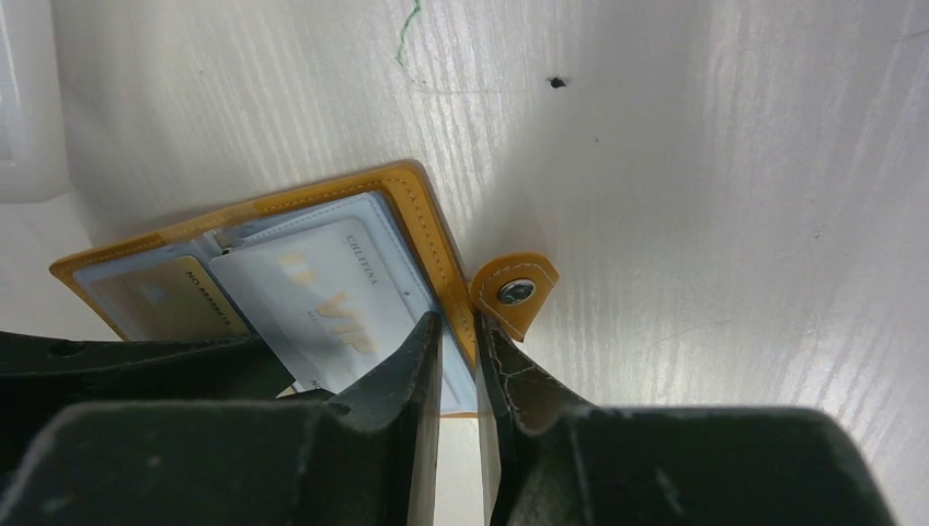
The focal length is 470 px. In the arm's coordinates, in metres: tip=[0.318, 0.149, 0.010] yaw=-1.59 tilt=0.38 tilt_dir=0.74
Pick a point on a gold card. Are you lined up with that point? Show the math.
Gold card: at (169, 301)
Spot straight below the gripper: (459, 312)
Error right in the image ≈ -0.109 m
Error up in the image ≈ -0.012 m, after correcting for the viewing angle (in raw pixels, the point is above the landing spot)
Image right, in the arm's axes = (cos(yaw), sin(yaw)) = (cos(-1.59), sin(-1.59)) = (-0.019, -1.000)
Image up, in the arm's axes = (-sin(yaw), cos(yaw)) = (1.000, -0.019)
Move = error right * image right + error up * image up = -0.109 * (-0.019, -1.000) + (-0.012) * (1.000, -0.019) = (-0.010, 0.109) m
Goal = tip + move = (0.318, 0.149) + (-0.010, 0.109) = (0.308, 0.258) m
Length of the move = sqrt((-0.010)^2 + 0.109^2) = 0.109 m
Lined up (within 0.02 m)? 0.109 >= 0.02, so no
